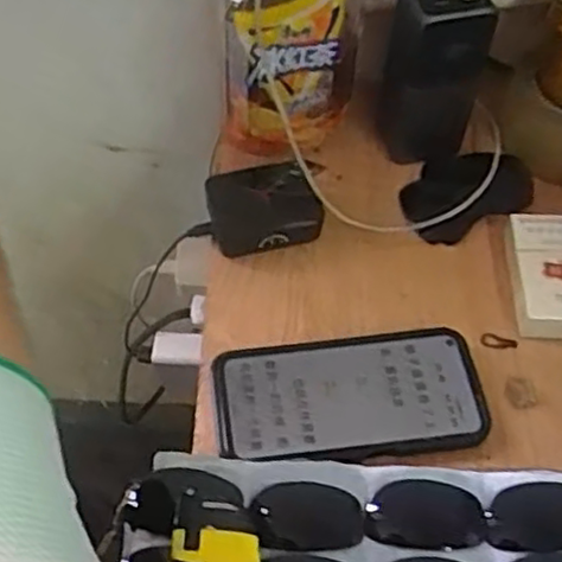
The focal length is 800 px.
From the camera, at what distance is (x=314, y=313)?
21.32 inches

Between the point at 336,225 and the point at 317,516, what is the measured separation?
24.0 cm

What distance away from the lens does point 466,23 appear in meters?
0.535

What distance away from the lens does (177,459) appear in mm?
384

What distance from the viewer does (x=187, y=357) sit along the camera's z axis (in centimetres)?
61.1

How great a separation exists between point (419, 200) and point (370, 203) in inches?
1.45

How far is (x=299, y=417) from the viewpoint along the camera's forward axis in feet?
1.582

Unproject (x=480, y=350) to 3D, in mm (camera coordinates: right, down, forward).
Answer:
(132, 47, 535)

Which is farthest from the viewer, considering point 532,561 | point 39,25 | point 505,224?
point 39,25

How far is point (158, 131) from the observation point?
751 mm

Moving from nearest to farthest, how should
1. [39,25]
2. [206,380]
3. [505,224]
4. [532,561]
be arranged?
[532,561] → [206,380] → [505,224] → [39,25]

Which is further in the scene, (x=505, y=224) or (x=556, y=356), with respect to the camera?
(x=505, y=224)

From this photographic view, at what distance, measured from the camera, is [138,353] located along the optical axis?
0.639 m

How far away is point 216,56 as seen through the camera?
0.658m

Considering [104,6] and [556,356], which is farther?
[104,6]

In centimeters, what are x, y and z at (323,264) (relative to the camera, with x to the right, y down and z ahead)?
(2.9, -1.0, 56.3)

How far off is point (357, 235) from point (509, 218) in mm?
109

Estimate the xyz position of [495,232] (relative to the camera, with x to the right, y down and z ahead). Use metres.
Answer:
(0.153, -0.033, 0.584)

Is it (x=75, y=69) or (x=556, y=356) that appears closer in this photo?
(x=556, y=356)

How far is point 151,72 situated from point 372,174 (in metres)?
0.213

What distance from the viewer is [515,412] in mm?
511

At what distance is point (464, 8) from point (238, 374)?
275 millimetres
